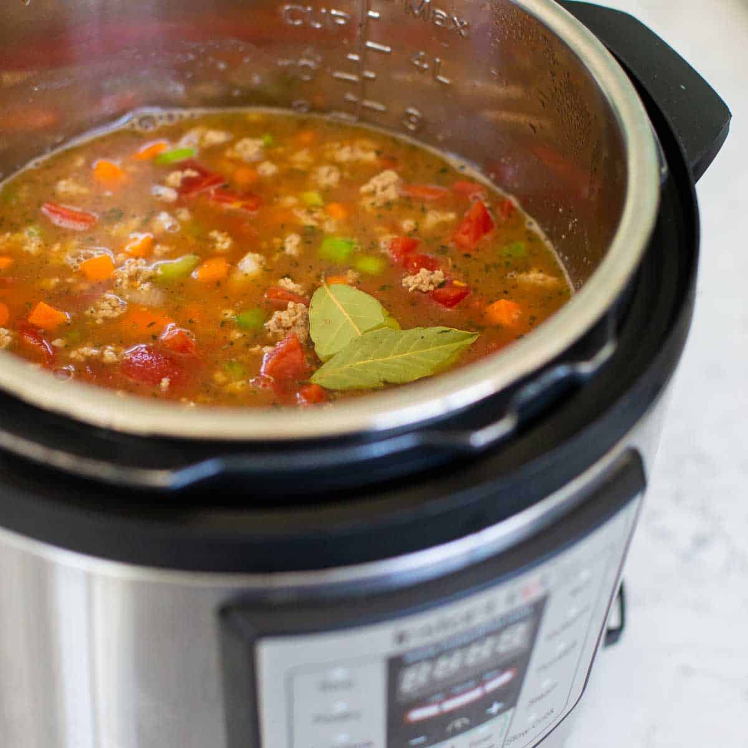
Question: Give me the range from the camera to the control button at pixel column 337, row 715. Measure in millimeters.
Answer: 522 millimeters

Question: Give me the range from the camera to the bay leaf at pixel column 392, row 356. Measure in millimeters.
Answer: 616 millimeters

Question: Give me the range from the camera to the digital display at pixel column 464, row 659. Measure in millimeters.
Answer: 519 millimeters

Question: Give me the range from the camera to the diced tomato at pixel column 153, row 366. Measure in millimeters.
Answer: 643 millimeters

Question: Taking depth into account, what's the distance between the bay leaf at pixel column 392, row 356 and the control button at pixel column 337, row 715? Measure in millimeters.
Answer: 152 millimeters

Question: what length is the bay leaf at pixel column 392, row 356
Measure in millimeters.
Answer: 66 millimeters

Question: what's the real distance the digital display at pixel column 464, row 659 to the diced tomato at pixel column 153, row 366
Measure in millimeters.
Answer: 196 millimeters

Question: What's the real length of the control button at pixel column 337, row 715, longest dimension? Measure in millimeters.
Answer: 16 millimeters

